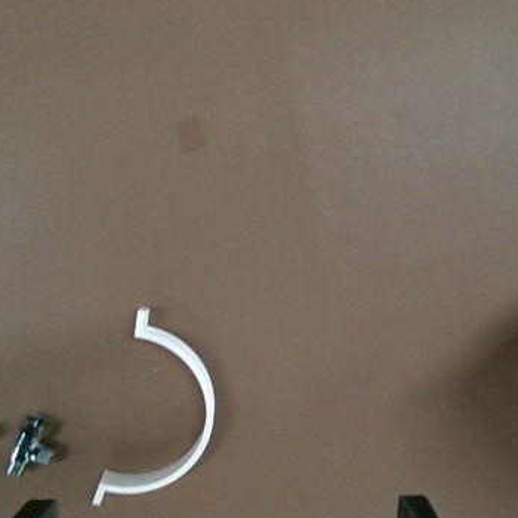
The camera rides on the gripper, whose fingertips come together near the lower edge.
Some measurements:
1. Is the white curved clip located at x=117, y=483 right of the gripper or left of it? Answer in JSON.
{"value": "left"}
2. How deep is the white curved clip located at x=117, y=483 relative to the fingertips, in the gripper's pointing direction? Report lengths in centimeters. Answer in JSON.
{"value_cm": 37.3}
